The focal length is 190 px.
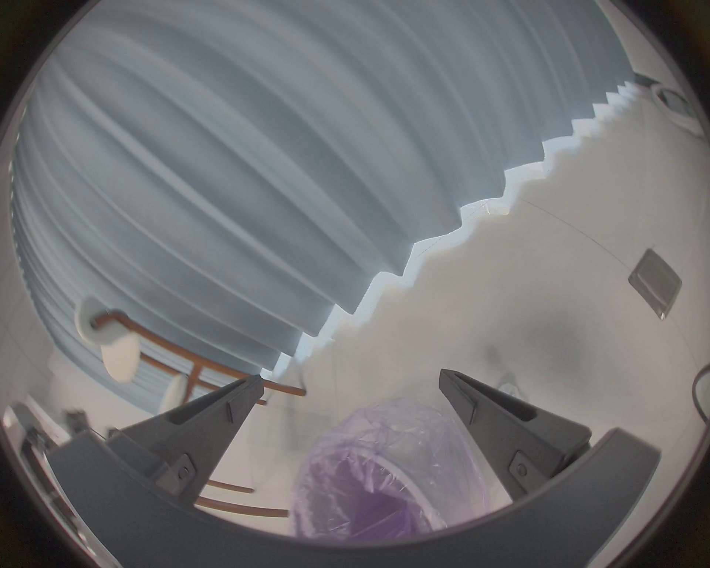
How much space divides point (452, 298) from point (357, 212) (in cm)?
31.8

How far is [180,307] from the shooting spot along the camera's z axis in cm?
61.7

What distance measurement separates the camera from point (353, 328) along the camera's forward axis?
2.117ft

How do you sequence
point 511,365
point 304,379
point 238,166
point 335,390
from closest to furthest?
point 511,365
point 238,166
point 335,390
point 304,379

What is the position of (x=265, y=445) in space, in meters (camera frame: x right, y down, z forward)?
(-0.389, 0.697, 0.634)

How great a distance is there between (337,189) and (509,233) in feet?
1.430

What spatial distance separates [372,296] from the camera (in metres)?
0.659

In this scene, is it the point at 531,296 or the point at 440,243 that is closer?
the point at 531,296

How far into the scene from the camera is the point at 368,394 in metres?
0.463

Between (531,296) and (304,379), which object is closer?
(531,296)

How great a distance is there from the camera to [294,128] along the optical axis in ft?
1.099

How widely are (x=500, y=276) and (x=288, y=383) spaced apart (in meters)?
0.847

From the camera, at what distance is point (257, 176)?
1.385 feet

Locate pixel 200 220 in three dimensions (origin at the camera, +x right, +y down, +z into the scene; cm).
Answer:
(-45.4, -19.1, 45.5)

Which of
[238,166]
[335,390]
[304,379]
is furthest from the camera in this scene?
[304,379]

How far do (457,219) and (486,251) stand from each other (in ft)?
0.495

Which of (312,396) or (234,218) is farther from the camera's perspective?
(312,396)

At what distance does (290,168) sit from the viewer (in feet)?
1.252

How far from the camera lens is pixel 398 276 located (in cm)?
61.4

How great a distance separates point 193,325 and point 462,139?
44.70 inches

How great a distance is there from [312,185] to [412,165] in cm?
25.0

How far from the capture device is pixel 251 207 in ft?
1.398

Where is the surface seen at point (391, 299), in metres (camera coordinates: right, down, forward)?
(0.114, 0.045, 0.587)
